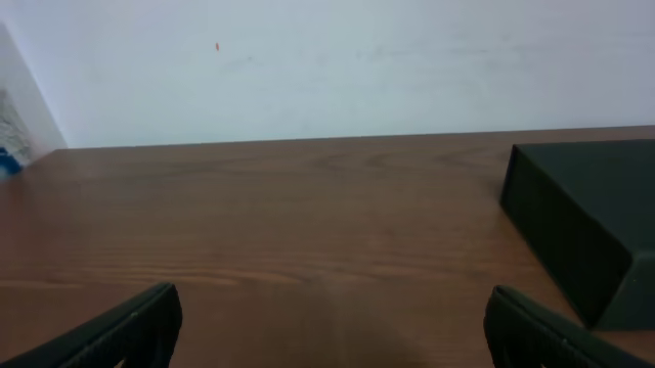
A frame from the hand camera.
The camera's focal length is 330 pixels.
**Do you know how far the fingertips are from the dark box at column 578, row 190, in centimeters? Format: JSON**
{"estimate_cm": 29.1}

